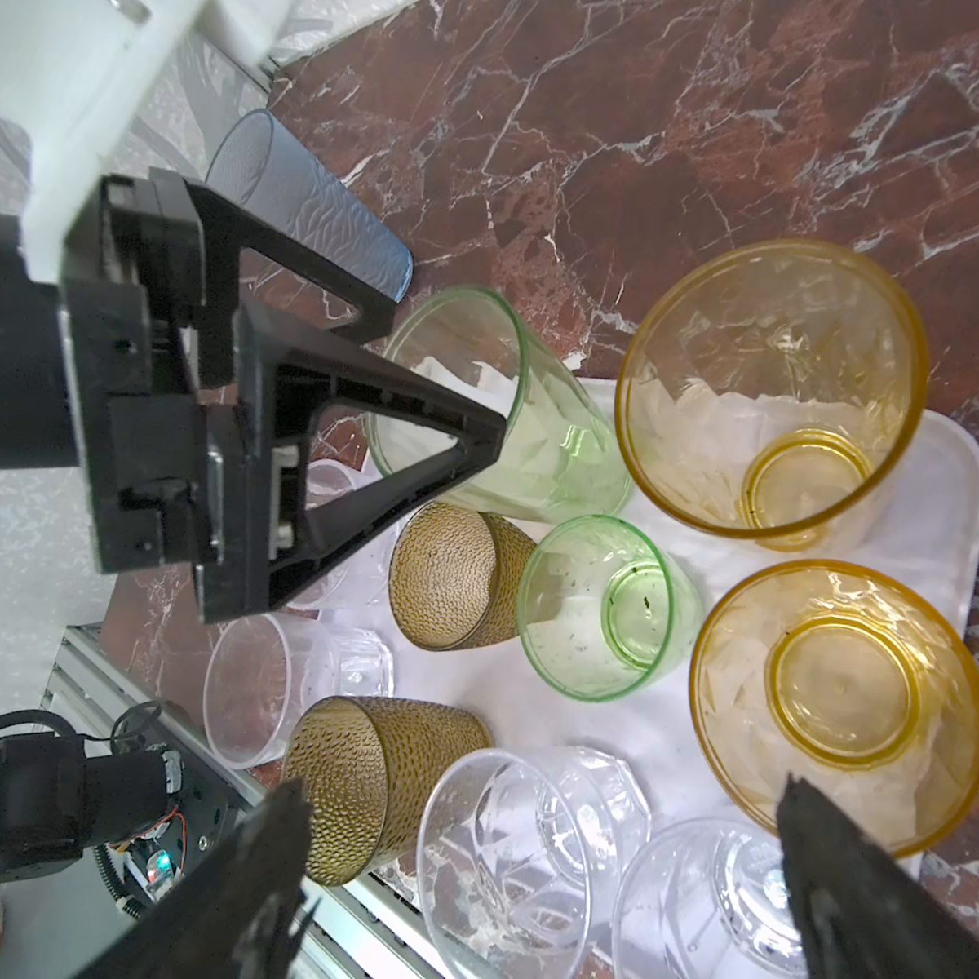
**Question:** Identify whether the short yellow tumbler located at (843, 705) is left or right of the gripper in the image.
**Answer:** right

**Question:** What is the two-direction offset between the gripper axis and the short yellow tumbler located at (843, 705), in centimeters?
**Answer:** right by 13.3cm; down by 9.9cm

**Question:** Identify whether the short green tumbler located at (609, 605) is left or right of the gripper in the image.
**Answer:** right

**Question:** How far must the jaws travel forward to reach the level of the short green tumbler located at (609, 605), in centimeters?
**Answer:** ~18.8cm

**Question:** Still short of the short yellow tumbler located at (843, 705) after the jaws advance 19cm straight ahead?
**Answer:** no

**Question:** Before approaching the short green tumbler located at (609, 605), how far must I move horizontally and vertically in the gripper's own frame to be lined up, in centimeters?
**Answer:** right by 3.7cm; down by 10.3cm

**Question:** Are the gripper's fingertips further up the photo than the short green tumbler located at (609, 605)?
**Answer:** no

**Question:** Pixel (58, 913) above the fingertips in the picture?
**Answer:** no

